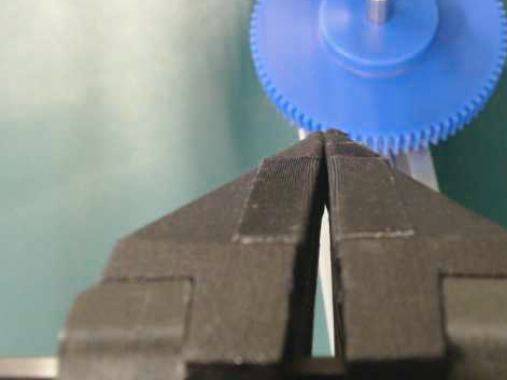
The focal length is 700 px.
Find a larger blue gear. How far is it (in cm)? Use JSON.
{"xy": [400, 83], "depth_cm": 31.0}
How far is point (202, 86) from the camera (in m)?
0.38
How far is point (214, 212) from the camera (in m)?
0.10
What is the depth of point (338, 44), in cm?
30.9
